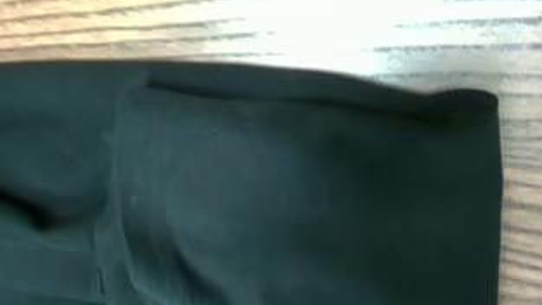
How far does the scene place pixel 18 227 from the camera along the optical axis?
0.25m

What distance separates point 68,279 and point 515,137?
0.20m

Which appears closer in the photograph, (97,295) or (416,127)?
(416,127)

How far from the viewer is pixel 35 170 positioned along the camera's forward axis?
0.26m

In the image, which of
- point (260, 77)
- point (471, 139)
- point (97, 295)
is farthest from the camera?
point (97, 295)

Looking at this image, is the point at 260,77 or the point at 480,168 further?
the point at 260,77

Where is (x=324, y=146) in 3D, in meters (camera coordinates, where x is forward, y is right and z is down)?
(0.215, 0.019, -0.002)

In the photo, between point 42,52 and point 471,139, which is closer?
point 471,139

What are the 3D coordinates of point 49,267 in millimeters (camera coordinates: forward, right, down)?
(261, -106, 55)

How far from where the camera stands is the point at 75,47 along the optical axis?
0.25 meters

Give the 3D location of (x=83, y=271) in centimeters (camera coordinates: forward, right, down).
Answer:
(25.8, -8.8, 5.6)

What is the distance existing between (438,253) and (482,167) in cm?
3.6

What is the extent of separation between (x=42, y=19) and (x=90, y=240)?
0.11 meters

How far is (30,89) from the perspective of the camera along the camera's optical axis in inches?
10.11

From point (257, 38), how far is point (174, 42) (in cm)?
3.8

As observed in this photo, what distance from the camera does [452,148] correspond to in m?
0.21

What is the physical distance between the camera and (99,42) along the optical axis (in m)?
0.25

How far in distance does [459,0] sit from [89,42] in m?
0.16

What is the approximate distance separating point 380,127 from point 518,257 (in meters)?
0.08

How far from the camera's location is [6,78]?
0.26m

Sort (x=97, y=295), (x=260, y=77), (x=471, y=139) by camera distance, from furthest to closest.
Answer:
(x=97, y=295) → (x=260, y=77) → (x=471, y=139)

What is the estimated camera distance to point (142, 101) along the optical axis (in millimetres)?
235

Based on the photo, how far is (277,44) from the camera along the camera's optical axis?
9.17 inches
